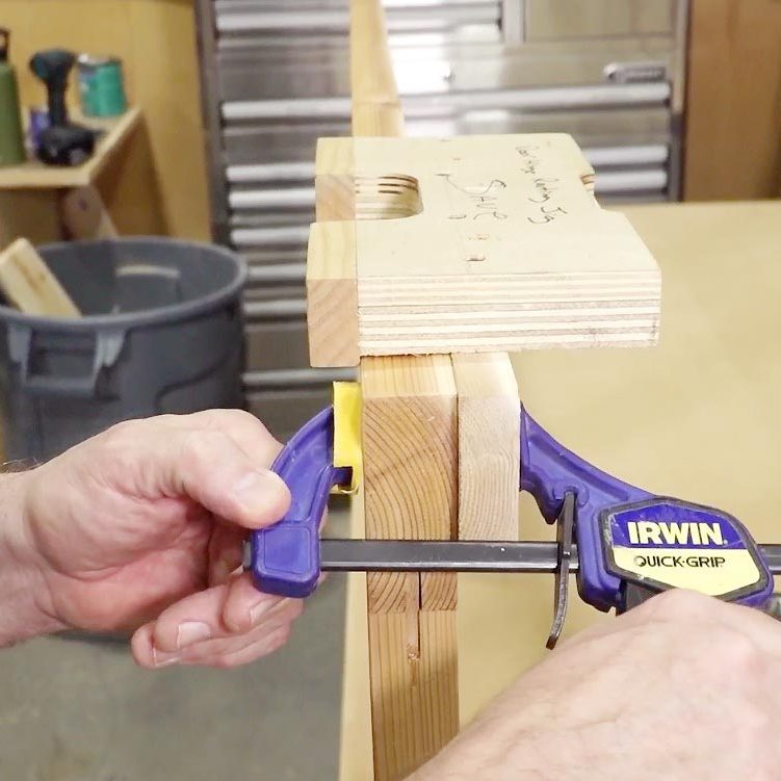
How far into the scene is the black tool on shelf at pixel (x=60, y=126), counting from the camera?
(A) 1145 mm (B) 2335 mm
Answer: (B) 2335 mm
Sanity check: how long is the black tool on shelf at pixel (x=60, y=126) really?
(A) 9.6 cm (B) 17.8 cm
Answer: (B) 17.8 cm
